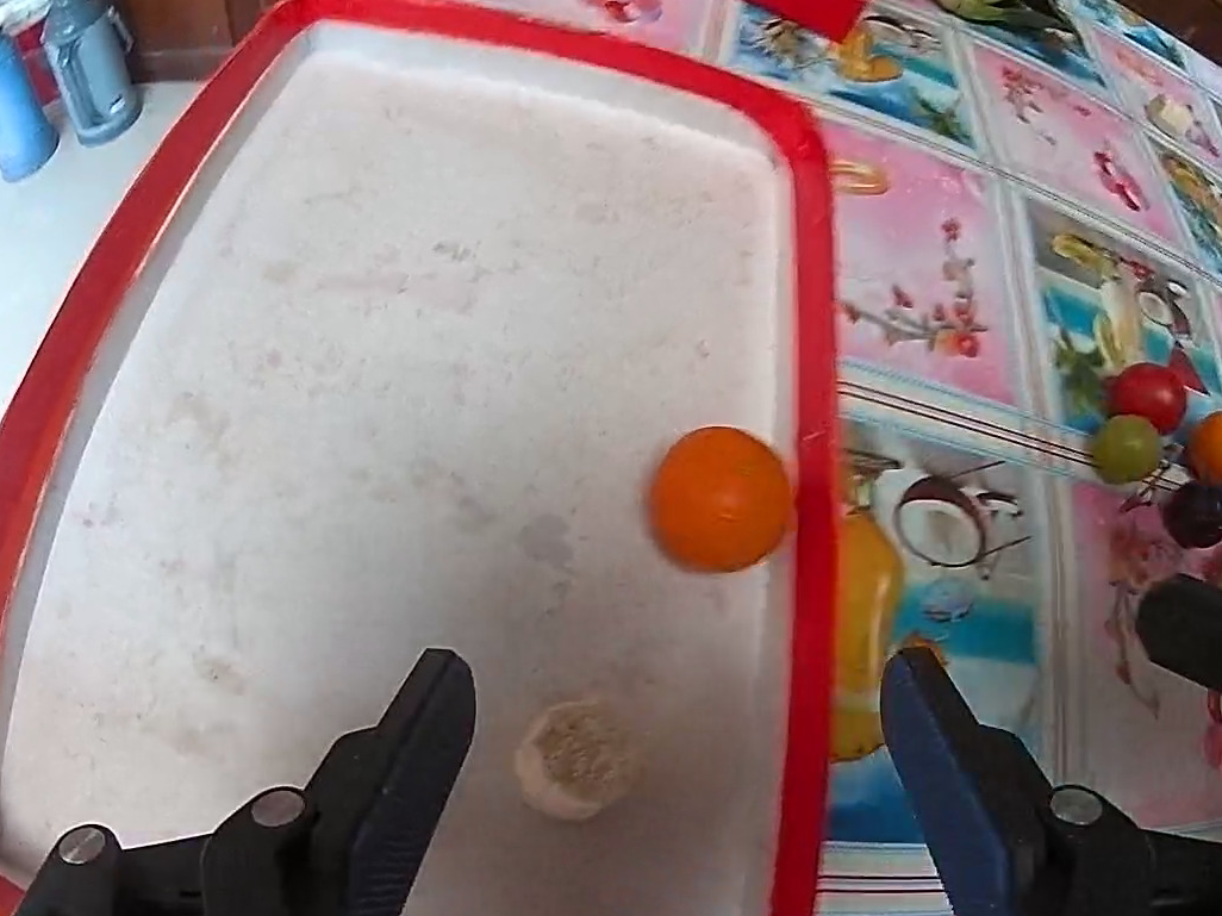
**If the red-rimmed white tray at 365,377 stays put, which way does the orange at 722,488 go to reach it, right or left?**
Left.

**Do you think the orange at 722,488 is too wide for the gripper fingers if they open to 2 cm? True or false?**
True.

